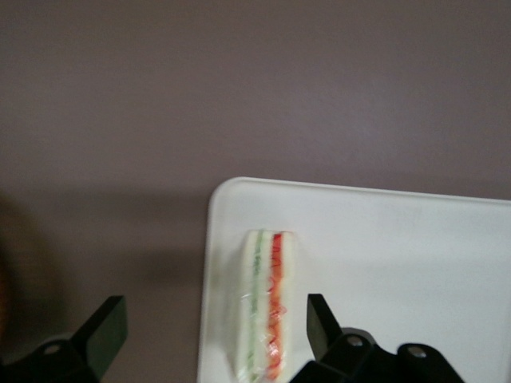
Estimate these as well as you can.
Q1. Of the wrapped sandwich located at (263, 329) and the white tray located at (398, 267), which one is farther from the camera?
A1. The white tray.

